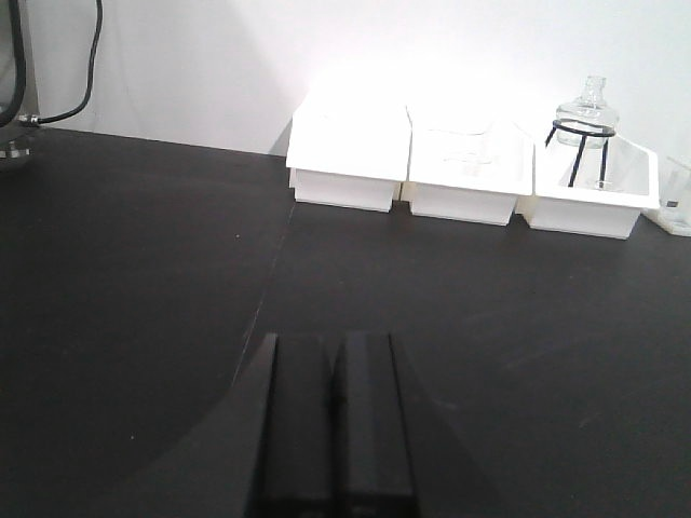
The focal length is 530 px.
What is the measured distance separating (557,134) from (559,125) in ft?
0.052

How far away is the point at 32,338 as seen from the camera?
0.399m

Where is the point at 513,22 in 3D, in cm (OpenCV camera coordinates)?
(27.1, -31.8, 79.8)

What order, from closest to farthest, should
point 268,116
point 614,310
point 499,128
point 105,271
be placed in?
point 105,271 < point 614,310 < point 499,128 < point 268,116

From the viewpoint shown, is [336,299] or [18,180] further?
[18,180]

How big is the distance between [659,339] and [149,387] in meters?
0.437

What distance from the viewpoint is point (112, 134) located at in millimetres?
902

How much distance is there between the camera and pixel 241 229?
612 millimetres

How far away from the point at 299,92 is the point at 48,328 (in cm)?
56.4

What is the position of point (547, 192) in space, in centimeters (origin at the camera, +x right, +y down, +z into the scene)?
(27.2, -5.5, 67.1)

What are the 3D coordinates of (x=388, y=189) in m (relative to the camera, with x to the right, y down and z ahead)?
(0.075, -0.061, 0.693)

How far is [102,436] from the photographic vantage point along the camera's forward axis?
322mm

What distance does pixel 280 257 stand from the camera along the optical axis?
21.94 inches

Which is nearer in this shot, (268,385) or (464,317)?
(268,385)

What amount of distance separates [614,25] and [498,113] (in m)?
0.201

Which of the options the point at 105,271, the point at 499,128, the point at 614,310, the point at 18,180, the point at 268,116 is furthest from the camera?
the point at 268,116

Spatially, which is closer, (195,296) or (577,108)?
(195,296)

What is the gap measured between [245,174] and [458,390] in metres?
0.495

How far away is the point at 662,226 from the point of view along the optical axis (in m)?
0.763

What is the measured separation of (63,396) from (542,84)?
0.779 metres

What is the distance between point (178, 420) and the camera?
33.9cm

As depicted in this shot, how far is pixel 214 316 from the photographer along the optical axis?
0.446 metres

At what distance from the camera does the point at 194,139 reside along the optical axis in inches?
35.39
